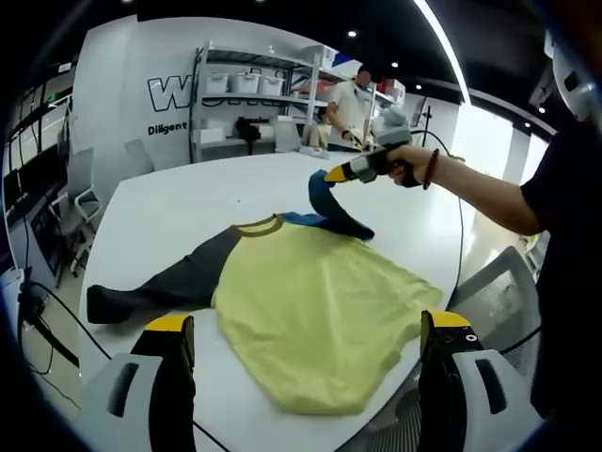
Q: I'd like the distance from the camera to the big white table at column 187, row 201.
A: 21.5 inches.
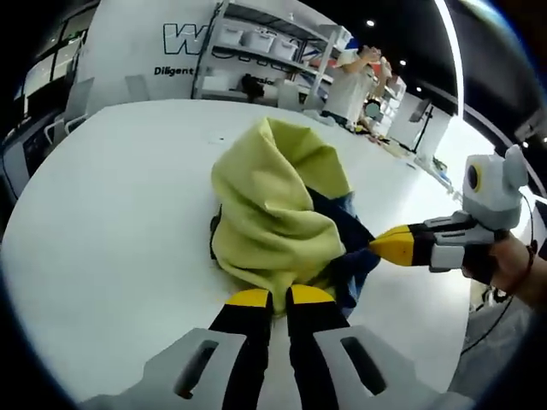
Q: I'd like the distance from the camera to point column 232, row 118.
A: 20.7 inches.
